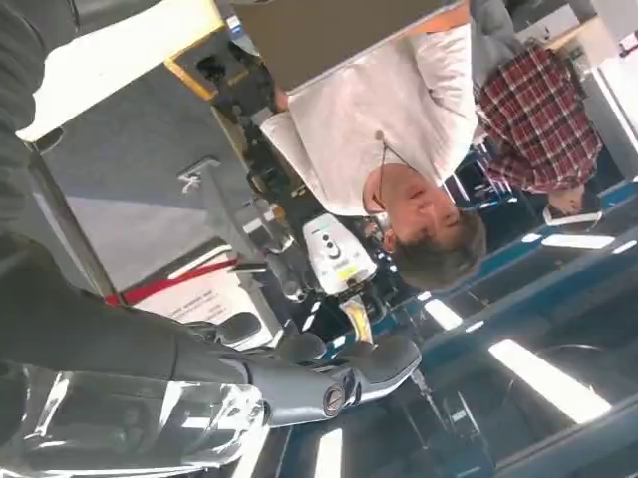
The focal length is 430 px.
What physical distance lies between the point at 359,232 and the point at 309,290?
16.21 inches

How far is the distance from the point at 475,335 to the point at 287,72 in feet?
14.573

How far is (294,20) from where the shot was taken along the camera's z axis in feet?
1.053

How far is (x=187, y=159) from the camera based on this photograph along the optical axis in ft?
11.238

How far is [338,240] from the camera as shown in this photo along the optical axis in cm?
207.8

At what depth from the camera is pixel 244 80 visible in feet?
8.198

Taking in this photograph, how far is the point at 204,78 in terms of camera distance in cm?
240.0

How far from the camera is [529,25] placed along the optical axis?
2.576 metres

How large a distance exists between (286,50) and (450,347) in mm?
4413

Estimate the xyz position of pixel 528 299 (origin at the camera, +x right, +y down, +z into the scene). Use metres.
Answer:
(2.052, 0.591, 4.214)

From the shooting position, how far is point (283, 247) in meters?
2.219

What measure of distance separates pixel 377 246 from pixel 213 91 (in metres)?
1.307

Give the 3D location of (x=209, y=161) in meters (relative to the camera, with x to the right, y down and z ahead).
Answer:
(-0.923, -0.654, 3.641)

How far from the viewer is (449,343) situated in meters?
4.338

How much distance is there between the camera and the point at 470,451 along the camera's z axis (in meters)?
2.014

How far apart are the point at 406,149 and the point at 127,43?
2.194 feet

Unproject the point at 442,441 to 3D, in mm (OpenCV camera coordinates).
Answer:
(592, 977, 2062)
